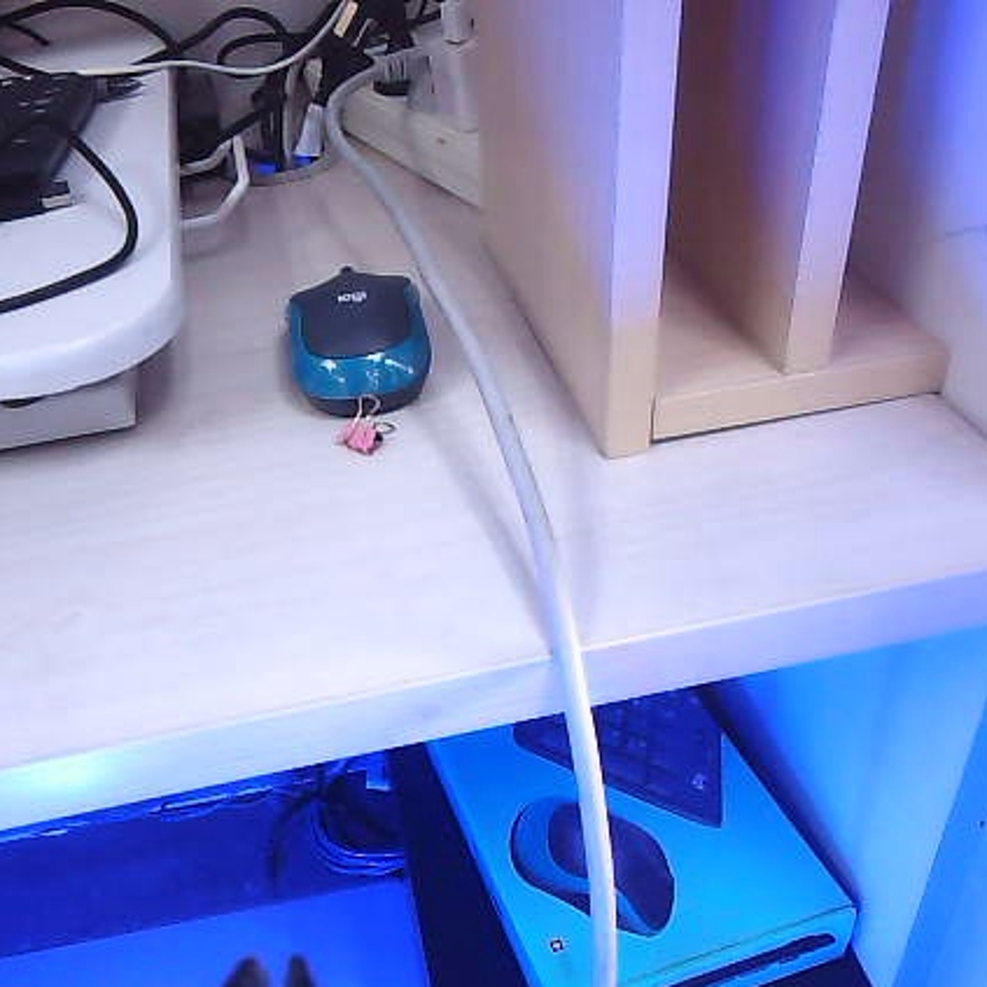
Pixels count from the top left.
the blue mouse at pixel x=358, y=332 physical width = 5 centimeters.
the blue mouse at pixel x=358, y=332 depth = 40 centimeters.
